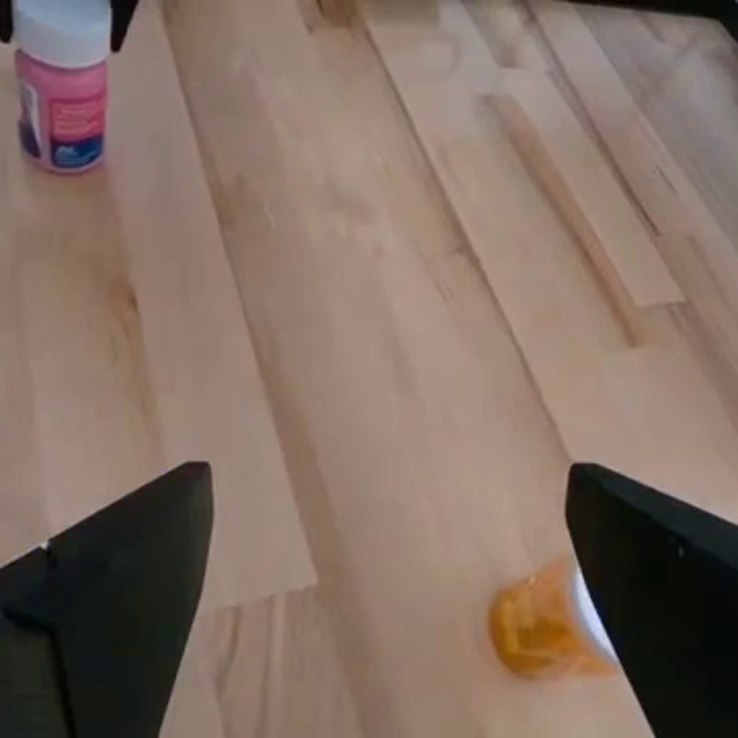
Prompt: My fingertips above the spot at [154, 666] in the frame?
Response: yes

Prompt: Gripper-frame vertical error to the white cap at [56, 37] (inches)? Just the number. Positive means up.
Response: 3.5

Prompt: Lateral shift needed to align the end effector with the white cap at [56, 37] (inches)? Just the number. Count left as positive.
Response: 4.8

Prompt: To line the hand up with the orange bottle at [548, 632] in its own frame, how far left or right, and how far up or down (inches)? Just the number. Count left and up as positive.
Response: (-2.4, -4.3)

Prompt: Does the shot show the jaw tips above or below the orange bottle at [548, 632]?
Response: above

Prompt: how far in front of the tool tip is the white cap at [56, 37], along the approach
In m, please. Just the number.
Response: 0.192

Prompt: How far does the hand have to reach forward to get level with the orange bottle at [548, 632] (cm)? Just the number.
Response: 8.7

